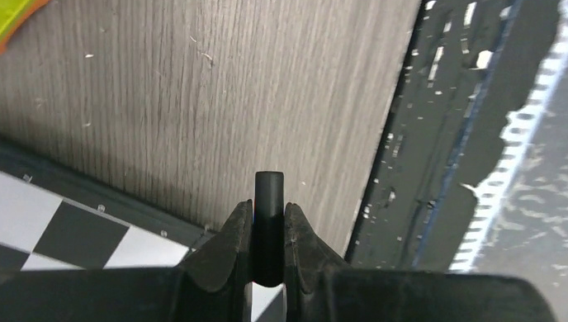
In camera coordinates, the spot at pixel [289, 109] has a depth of 8 inches.
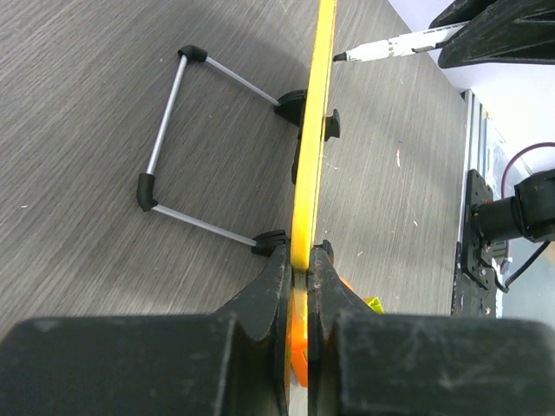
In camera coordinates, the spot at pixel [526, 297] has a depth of 24 inches.
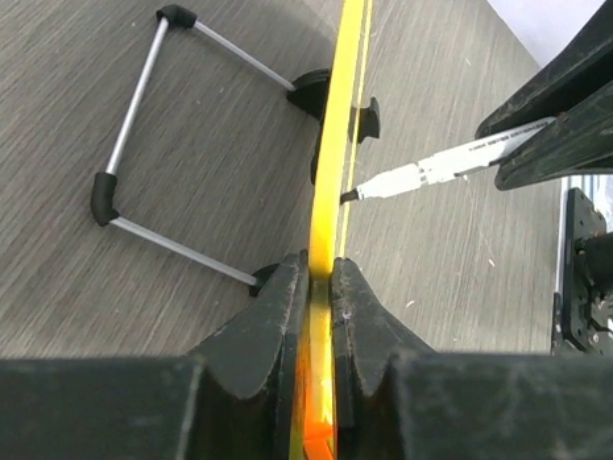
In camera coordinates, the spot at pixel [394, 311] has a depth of 16 inches.
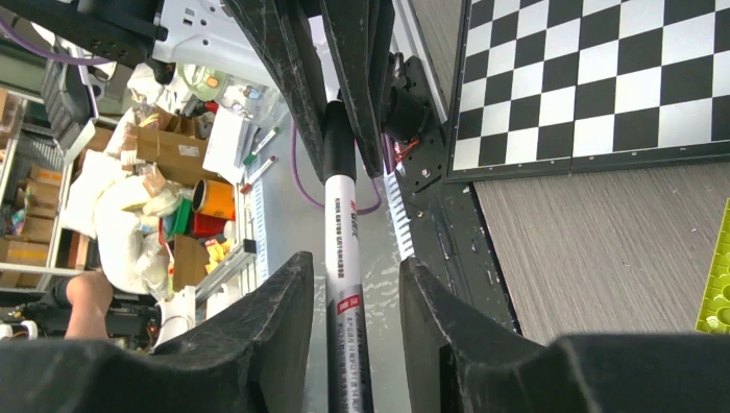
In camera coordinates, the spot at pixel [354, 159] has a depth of 6 inches.
